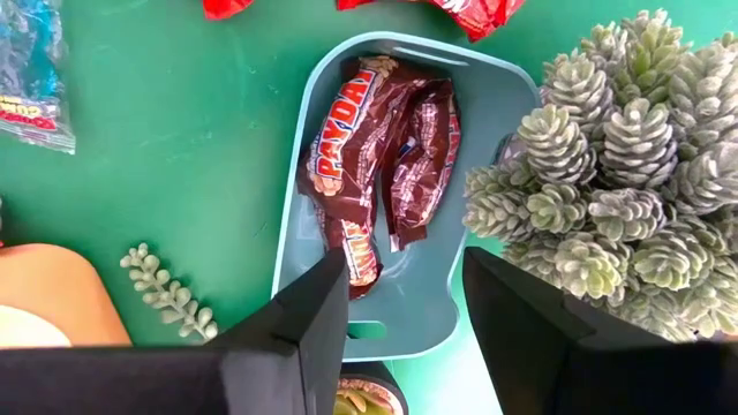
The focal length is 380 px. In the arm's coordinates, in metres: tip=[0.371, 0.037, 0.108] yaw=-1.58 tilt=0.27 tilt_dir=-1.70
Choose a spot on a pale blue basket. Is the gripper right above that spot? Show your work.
Pale blue basket: pixel (381, 311)
Where the gripper would land: (345, 180)
Offset right in the image ≈ 0.021 m
Offset up in the image ≈ -0.087 m
Image right, in the arm's axes = (cos(yaw), sin(yaw)) = (cos(-1.58), sin(-1.58)) = (-0.009, -1.000)
Image up, in the arm's axes = (-sin(yaw), cos(yaw)) = (1.000, -0.009)
Move = offset right × image right + offset up × image up = 0.021 × (-0.009, -1.000) + (-0.087) × (1.000, -0.009) = (-0.087, -0.020) m
Target = tip + move = (0.371, 0.037) + (-0.087, -0.020) = (0.284, 0.017) m
Length of the move = √((-0.087)² + (-0.020)²) = 0.089 m
Lined up (within 0.02 m)? 0.089 ≥ 0.02, so no
